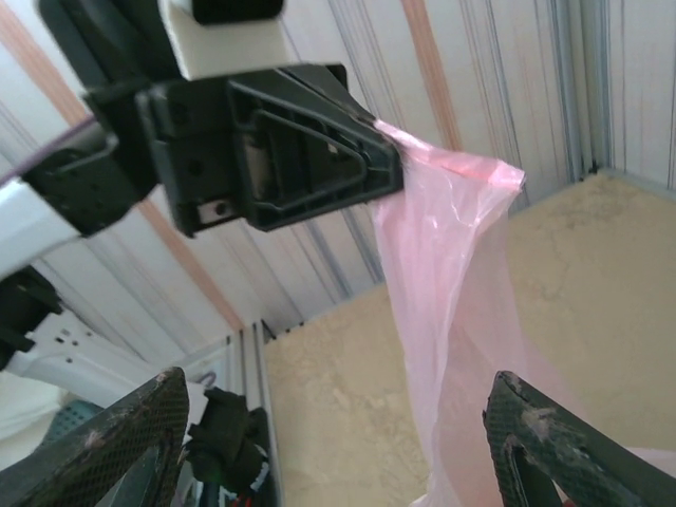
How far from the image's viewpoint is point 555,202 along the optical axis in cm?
75.8

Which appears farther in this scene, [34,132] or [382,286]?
[382,286]

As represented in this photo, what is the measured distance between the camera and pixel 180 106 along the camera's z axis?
15.8 centimetres

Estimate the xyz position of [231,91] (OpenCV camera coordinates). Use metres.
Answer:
(-0.040, -0.062, 0.162)

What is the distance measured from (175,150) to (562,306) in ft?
1.889

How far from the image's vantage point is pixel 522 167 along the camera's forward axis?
81.3 centimetres

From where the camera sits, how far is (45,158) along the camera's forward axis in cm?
25.8

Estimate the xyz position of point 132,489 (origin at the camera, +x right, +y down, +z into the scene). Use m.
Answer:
(-0.039, 0.046, 0.079)

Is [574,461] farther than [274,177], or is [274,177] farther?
[274,177]

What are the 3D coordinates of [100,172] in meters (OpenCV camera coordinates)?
(-0.141, -0.047, 0.248)

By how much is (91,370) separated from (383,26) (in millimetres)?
610

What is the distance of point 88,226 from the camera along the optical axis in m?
0.284

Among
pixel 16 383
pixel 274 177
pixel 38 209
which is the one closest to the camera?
pixel 274 177

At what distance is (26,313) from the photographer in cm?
40.2

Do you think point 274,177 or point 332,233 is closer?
point 274,177

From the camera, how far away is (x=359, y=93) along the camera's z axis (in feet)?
2.229

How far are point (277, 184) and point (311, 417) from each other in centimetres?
50.7

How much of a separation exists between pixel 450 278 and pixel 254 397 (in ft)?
2.024

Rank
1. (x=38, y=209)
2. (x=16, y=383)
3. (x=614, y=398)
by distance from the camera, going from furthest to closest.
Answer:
(x=16, y=383) > (x=614, y=398) > (x=38, y=209)

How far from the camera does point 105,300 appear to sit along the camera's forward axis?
750 millimetres

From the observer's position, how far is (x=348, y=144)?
144mm

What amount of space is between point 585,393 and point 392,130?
0.480 metres

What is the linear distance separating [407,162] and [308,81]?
2.36 inches
